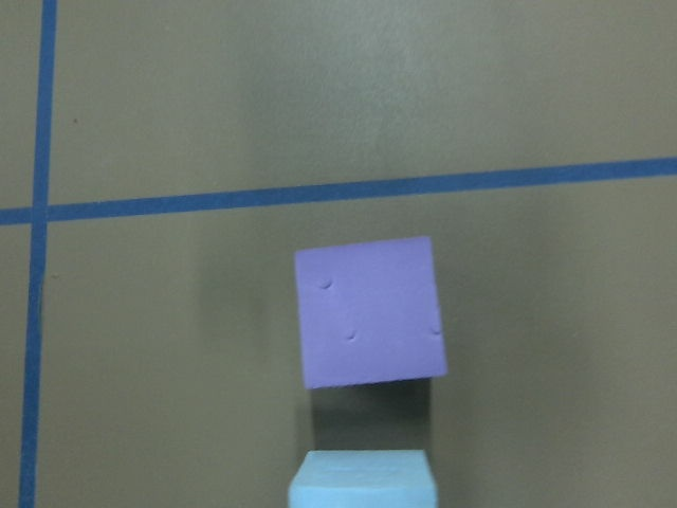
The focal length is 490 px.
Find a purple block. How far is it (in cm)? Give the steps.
Position in the image: (367, 295)
Edge pixels: (362, 244), (376, 382)
Apparent span = sqrt((376 - 362)^2 + (382 - 244)^2) = 139 px
Real span ≈ 6.0 cm
Distance = focal length * real span / apparent span = 490 * 6.0 / 139 = 21.2 cm
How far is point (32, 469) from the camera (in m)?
0.274
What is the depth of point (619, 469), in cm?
25.2
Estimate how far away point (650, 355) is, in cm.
25.9
